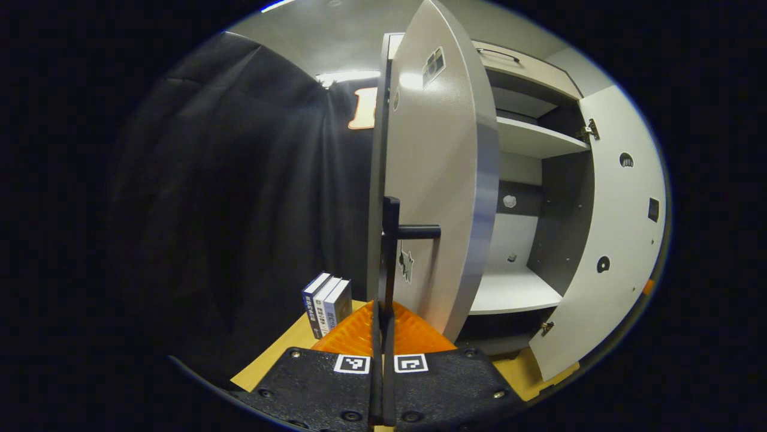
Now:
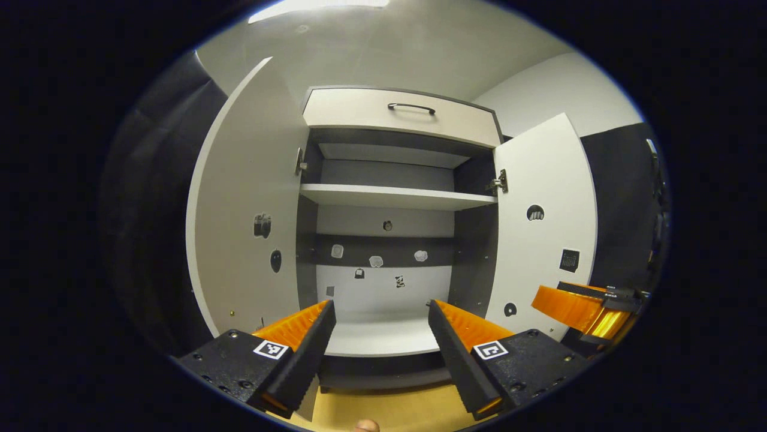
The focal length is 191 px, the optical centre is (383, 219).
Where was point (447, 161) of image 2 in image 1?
[531, 110]
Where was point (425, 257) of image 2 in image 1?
[514, 203]
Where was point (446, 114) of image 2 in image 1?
[529, 64]
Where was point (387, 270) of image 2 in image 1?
hidden
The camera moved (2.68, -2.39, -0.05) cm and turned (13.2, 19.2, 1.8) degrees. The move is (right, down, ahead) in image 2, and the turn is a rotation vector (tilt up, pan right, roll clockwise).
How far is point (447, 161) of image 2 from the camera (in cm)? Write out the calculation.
Same point in image 1: (531, 110)
Lens distortion: too large to triangulate
Depth by eye ≈ 18.1 cm
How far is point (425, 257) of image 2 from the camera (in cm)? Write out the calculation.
Same point in image 1: (514, 203)
Lens distortion: too large to triangulate
Depth by eye ≈ 19.1 cm
